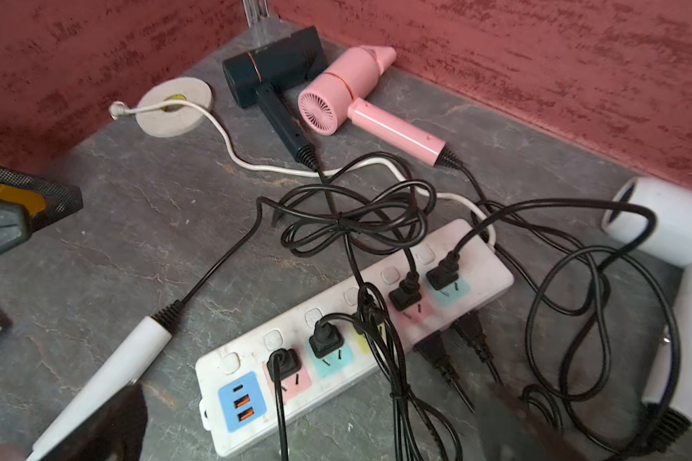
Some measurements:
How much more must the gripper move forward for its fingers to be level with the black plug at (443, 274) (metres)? approx. 0.193 m
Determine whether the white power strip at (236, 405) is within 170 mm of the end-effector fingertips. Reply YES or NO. NO
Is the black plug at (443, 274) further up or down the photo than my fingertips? up
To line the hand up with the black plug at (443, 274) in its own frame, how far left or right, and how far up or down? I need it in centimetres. right by 12.1 cm, down by 9.4 cm
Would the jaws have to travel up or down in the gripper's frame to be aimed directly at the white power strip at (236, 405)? down
